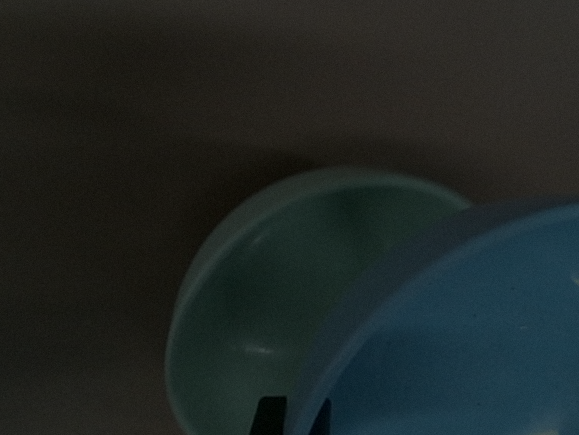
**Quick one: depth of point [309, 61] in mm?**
218 millimetres

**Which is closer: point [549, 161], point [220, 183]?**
Point [220, 183]

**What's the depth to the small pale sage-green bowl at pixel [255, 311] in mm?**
229 millimetres

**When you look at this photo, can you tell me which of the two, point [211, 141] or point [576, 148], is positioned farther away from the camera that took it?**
Point [576, 148]

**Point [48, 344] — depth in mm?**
236 millimetres

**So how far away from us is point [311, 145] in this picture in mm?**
230 millimetres

